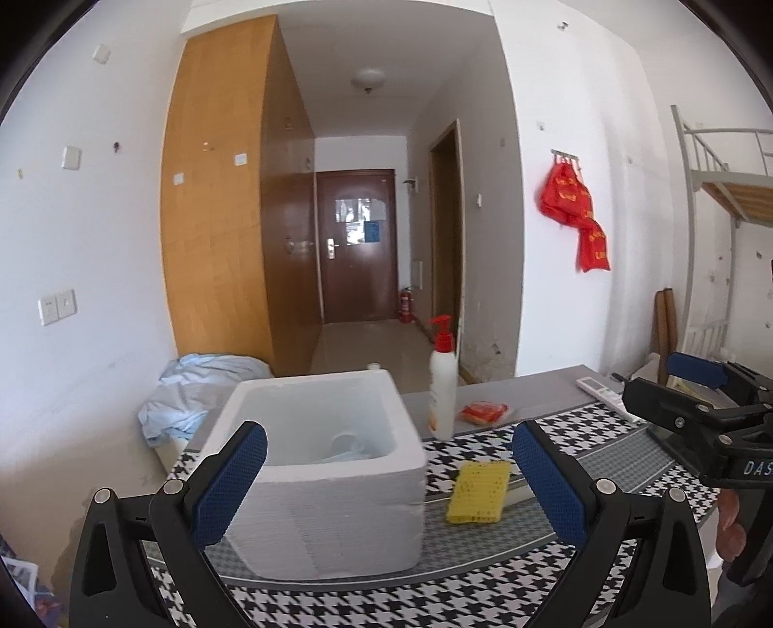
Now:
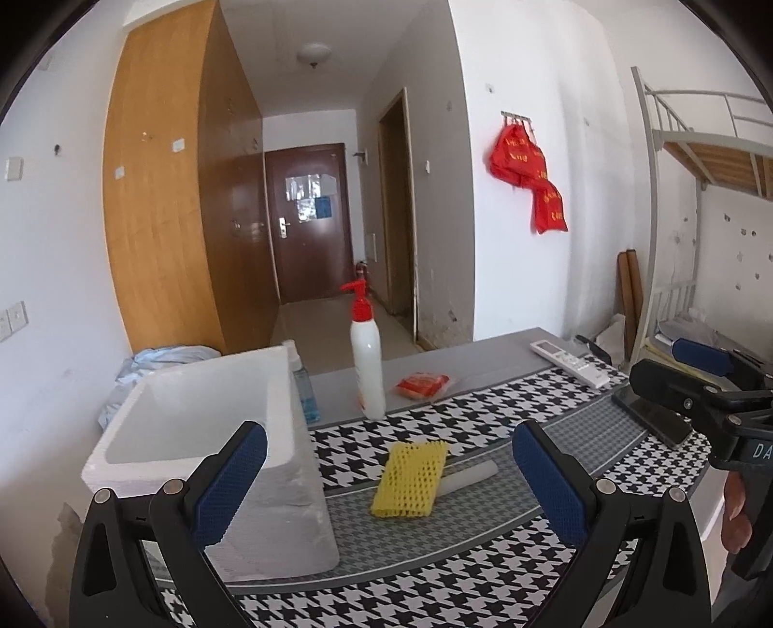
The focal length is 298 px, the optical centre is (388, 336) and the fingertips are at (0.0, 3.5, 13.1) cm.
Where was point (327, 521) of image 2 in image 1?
[423, 522]
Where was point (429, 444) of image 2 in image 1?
[493, 463]
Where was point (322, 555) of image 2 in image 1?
[411, 553]
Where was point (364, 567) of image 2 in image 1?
[439, 565]
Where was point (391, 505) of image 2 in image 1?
[465, 512]
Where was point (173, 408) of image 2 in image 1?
[280, 417]
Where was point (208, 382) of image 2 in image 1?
[314, 395]
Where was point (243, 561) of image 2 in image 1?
[339, 559]
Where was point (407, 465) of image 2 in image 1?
[477, 480]
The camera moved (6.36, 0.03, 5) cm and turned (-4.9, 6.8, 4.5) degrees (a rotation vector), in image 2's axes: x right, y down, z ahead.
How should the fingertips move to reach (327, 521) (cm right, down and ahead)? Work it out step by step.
In image 1: (423, 522)
Lens distortion: too large to triangulate
Depth by eye ≈ 21.8 cm
Right of the camera ≈ -5.3 cm
Down from the camera ≈ 16.1 cm
From the fingertips = (right, down, depth) - fingertips = (-5.3, 16.1, 21.8) - (0.0, 3.5, 13.1) = (-5.3, 12.6, 8.7) cm
Between the fingers? no
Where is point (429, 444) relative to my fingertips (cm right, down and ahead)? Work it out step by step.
In image 1: (493, 463)
Lens distortion: too large to triangulate
Depth by eye ≈ 33.4 cm
Right of the camera ≈ 4.8 cm
Down from the camera ≈ 12.8 cm
From the fingertips = (right, down, depth) - fingertips = (4.8, 12.8, 33.4) - (0.0, 3.5, 13.1) = (4.8, 9.3, 20.3) cm
Between the fingers? no
